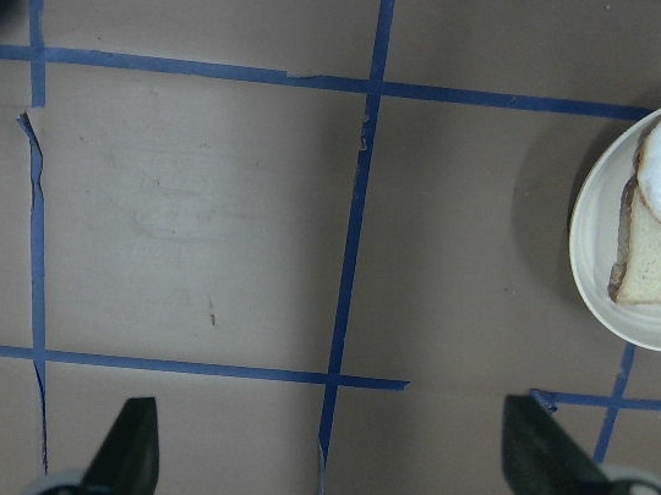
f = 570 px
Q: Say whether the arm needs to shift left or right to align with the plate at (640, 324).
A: right
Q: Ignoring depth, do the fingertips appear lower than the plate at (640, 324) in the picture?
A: yes
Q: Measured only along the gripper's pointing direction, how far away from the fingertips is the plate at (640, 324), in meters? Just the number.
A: 0.274
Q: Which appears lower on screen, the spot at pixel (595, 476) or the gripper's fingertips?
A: the spot at pixel (595, 476)
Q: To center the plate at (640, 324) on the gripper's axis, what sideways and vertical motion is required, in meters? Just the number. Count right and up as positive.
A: 0.263, -0.064
